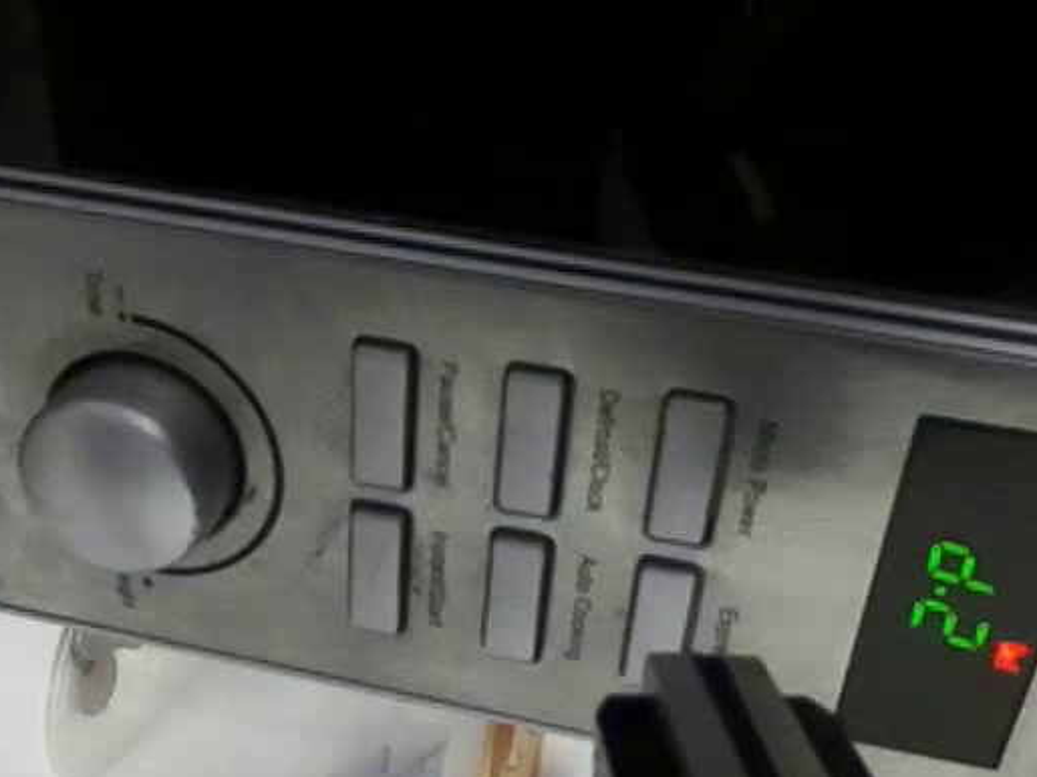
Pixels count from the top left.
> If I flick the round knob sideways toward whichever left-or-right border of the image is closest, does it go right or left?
Left.
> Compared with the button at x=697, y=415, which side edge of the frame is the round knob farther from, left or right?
Right.
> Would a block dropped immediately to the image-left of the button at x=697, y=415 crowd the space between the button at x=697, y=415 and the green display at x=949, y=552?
No.
